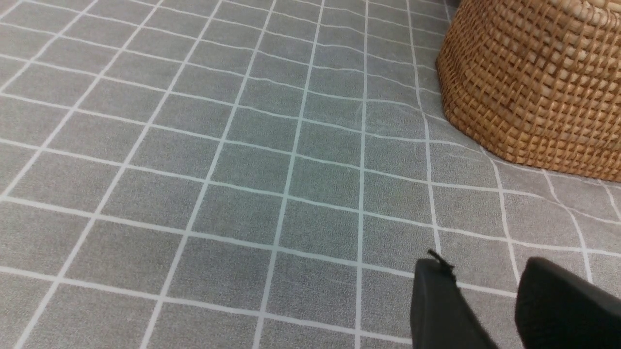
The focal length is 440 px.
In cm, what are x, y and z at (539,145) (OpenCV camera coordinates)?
(17.2, -2.7, 33.6)

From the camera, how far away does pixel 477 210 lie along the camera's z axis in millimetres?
310

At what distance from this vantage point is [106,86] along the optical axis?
0.33 metres

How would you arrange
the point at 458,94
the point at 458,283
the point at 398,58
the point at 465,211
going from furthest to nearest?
the point at 398,58 → the point at 458,94 → the point at 465,211 → the point at 458,283

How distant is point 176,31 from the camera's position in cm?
40.6

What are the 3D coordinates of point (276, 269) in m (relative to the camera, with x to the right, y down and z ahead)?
(-0.021, 0.051, 0.250)

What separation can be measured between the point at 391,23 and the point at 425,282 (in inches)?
17.95

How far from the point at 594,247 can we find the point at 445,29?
0.33 m

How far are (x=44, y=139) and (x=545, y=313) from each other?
29.8 centimetres

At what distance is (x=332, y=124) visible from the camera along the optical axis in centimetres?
35.2

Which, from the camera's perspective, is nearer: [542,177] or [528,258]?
[528,258]

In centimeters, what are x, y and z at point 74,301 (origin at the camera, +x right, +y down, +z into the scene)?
(-11.8, 6.0, 21.7)

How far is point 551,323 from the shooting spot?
102 millimetres

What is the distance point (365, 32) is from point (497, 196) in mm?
245

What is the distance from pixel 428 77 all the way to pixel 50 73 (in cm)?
32.9

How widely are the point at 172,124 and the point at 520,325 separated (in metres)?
0.27

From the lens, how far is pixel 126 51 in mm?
370

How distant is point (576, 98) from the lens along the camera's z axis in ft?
1.01

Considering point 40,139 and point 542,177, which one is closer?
point 40,139

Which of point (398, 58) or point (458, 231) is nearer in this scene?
point (458, 231)

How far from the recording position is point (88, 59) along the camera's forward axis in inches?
13.84

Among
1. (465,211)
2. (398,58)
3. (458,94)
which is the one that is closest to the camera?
(465,211)

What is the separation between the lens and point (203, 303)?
22.8 cm
